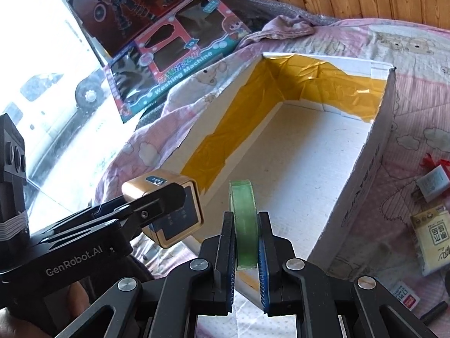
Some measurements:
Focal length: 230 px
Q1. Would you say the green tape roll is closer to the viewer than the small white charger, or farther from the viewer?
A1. closer

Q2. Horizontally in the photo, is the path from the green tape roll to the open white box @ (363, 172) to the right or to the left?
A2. right

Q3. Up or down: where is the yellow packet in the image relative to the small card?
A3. up

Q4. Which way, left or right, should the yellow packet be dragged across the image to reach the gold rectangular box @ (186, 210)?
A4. left

